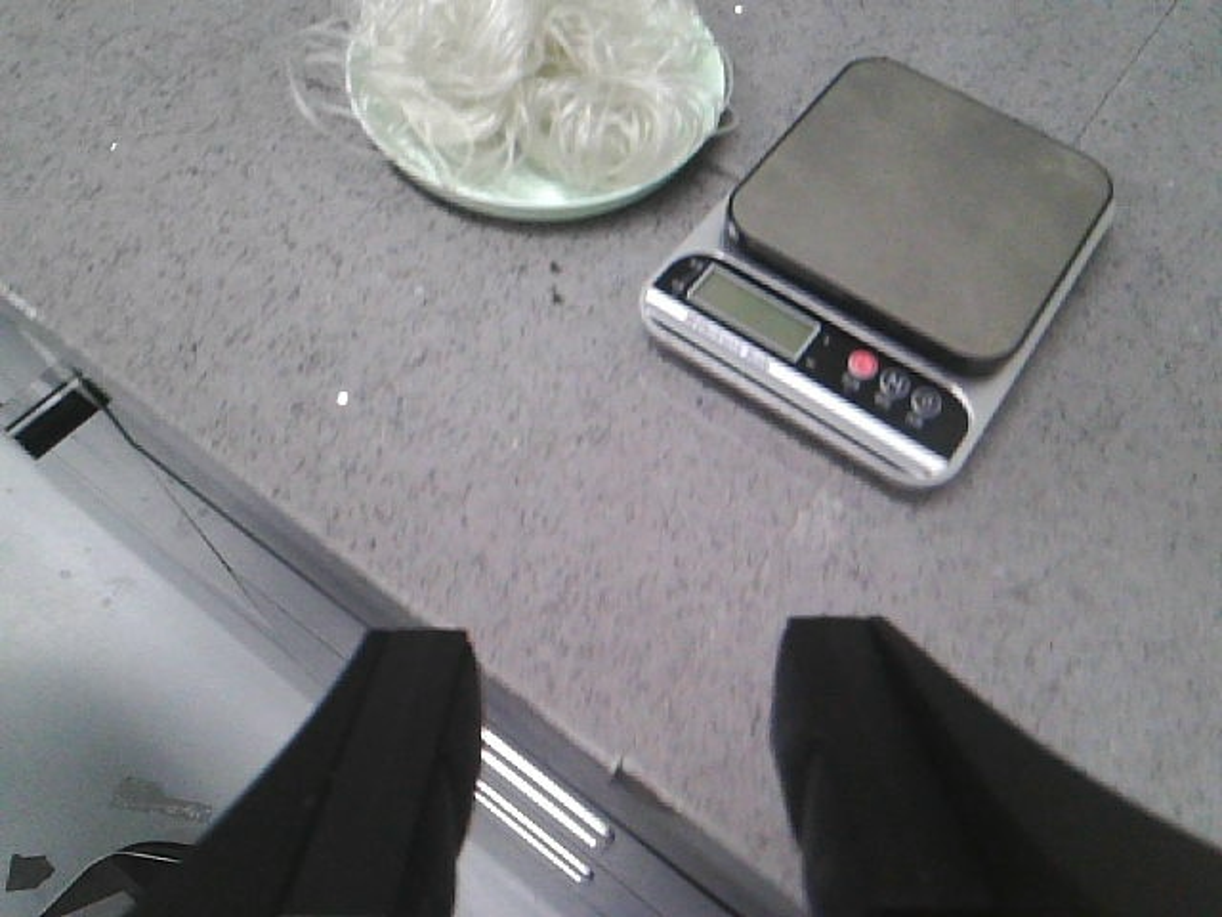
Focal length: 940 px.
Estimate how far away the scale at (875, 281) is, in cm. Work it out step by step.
Actual span ≈ 14.0 cm
Edges: (749, 174), (1033, 347)
Apparent span = √((1033 − 749)² + (347 − 174)²) = 333 px
Distance from the camera = focal length × actual span ÷ apparent span = 940 × 14.0 ÷ 333 = 39.5 cm
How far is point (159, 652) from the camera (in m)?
1.177
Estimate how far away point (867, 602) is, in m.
0.358
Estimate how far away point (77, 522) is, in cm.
125.3
